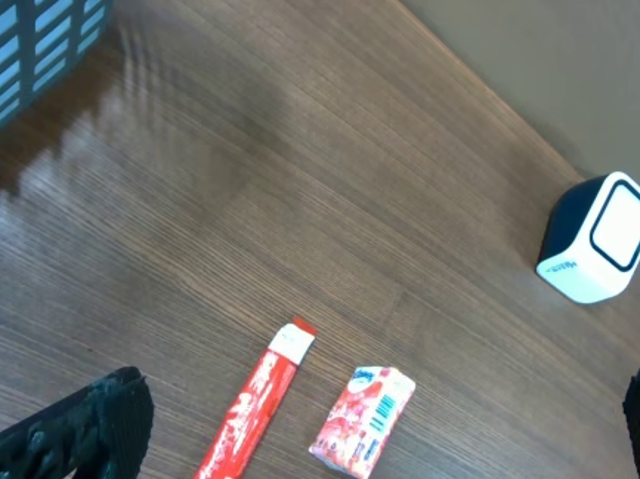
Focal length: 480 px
- the long red packet at (250,413) target offset from fingertips: Left 3.8 inches, down 7.5 inches, forward 6.5 inches
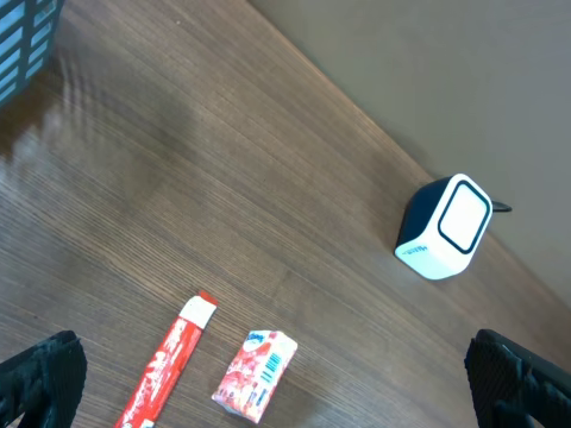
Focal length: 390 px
- the long red packet at (170,358) target offset from fingertips: Left 3.6 inches, down 7.3 inches, forward 6.8 inches
